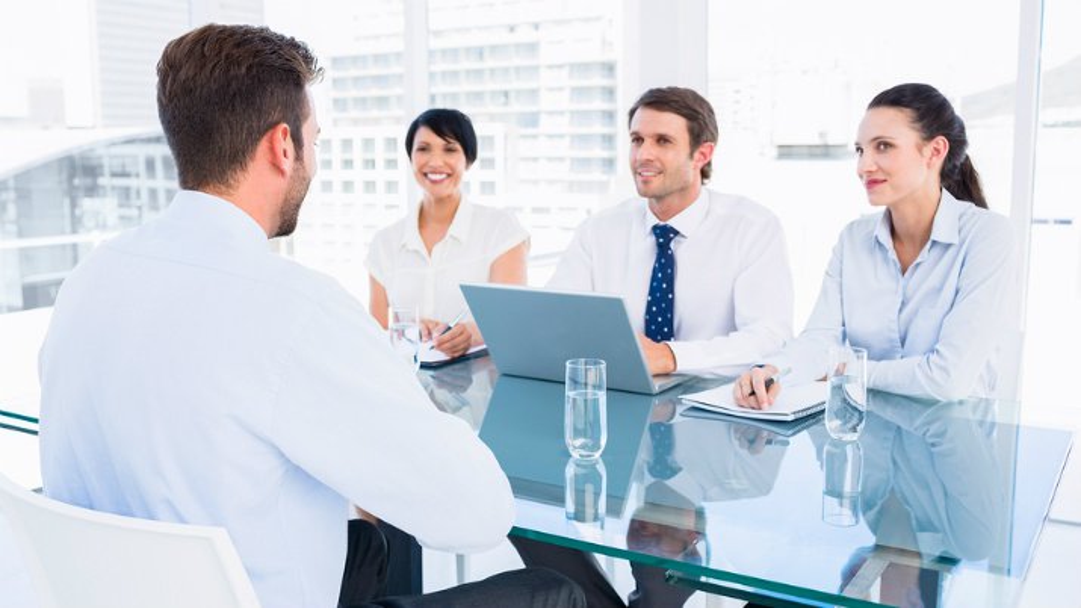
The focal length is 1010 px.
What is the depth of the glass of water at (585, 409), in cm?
166.1
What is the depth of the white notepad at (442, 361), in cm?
253.7
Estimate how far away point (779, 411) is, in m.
2.010
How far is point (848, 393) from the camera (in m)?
1.729
